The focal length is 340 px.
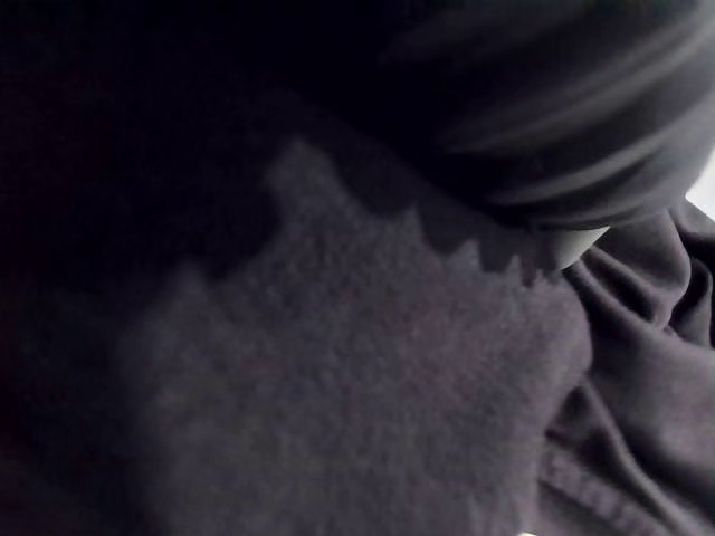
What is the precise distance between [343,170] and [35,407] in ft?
0.24

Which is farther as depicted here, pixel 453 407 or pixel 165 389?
pixel 453 407

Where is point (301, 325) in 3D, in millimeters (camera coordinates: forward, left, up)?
(72, 14, -10)

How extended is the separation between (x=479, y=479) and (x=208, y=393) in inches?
2.47

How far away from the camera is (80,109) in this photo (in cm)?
7.4

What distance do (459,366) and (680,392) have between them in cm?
6.7

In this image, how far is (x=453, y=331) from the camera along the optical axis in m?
0.09

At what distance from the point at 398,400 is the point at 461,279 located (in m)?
0.03

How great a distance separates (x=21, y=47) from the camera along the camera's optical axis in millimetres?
69

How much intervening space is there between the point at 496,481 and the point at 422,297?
4.6cm

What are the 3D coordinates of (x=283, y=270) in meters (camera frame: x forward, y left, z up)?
(0.073, 0.018, 0.002)

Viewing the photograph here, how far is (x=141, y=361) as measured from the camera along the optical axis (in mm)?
61

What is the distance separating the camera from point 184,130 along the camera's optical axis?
75 millimetres

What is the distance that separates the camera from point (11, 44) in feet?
0.23

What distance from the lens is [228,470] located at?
0.06 metres

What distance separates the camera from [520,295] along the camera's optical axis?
9.1cm

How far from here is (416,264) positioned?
3.23 inches

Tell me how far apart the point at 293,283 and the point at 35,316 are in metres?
0.05

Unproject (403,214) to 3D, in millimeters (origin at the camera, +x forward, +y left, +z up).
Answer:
(81, -9, 15)
